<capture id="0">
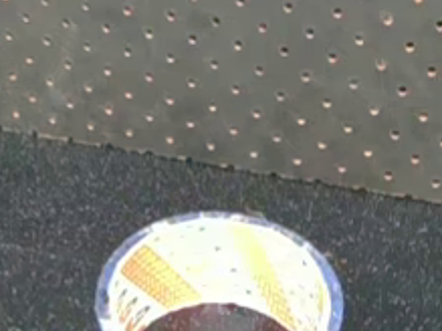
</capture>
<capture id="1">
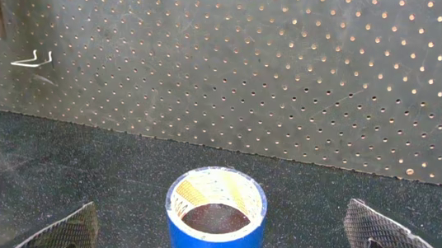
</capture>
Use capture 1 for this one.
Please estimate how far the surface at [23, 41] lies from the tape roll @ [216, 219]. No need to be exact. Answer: 15 inches
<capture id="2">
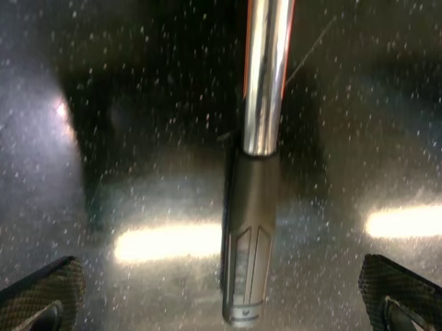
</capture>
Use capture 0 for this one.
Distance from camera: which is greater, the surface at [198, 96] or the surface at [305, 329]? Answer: the surface at [198, 96]
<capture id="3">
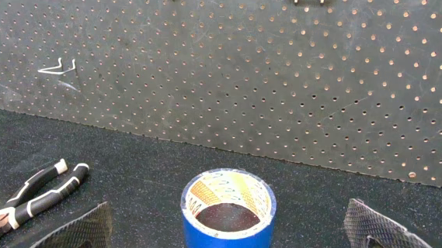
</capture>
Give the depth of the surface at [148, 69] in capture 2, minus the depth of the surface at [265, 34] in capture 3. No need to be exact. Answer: -9 inches
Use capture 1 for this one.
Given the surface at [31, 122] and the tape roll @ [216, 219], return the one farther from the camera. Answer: the surface at [31, 122]
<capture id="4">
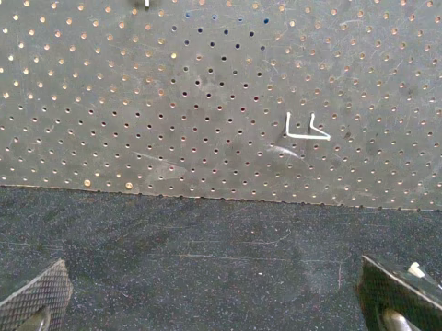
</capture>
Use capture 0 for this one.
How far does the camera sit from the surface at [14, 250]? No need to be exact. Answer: 13 inches
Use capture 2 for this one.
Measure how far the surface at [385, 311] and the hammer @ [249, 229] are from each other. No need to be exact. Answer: 2 inches
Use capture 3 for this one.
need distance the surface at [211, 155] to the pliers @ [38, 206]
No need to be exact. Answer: 9 inches
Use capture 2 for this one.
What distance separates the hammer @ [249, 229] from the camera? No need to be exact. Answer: 4 inches
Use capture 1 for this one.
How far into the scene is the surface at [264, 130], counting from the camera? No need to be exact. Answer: 14 inches
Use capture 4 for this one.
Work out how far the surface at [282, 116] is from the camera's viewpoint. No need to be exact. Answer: 13 inches
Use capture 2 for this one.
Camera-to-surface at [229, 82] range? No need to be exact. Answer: 4 inches
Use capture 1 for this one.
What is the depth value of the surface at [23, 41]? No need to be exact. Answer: 16 inches
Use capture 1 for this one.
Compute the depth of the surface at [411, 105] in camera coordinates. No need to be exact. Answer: 12 inches
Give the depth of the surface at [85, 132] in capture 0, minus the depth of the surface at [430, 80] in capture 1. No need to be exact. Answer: 5 inches
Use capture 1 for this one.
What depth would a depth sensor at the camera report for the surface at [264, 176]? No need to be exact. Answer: 14 inches
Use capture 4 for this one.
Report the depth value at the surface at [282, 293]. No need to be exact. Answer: 11 inches
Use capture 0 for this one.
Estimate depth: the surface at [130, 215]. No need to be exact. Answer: 14 inches
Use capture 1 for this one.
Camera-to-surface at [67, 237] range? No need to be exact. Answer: 3 inches
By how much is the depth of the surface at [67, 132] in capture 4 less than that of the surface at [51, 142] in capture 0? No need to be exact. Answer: 3 inches
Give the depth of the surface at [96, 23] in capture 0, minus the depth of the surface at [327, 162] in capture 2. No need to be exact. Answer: 10 inches
